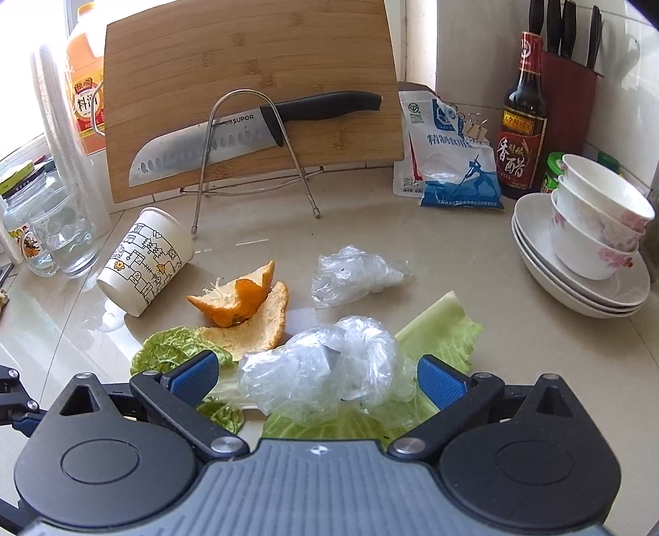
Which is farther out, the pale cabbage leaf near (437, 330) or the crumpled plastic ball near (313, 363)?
The pale cabbage leaf is further.
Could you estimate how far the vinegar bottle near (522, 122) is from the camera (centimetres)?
Roughly 31.5 cm from the viewpoint.
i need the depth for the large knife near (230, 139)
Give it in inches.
The large knife near (230, 139) sits about 11.9 in away.
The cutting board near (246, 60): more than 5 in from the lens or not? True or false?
true
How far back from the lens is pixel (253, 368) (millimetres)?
Maybe 121 mm.
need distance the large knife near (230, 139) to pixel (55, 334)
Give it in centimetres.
28.5 cm
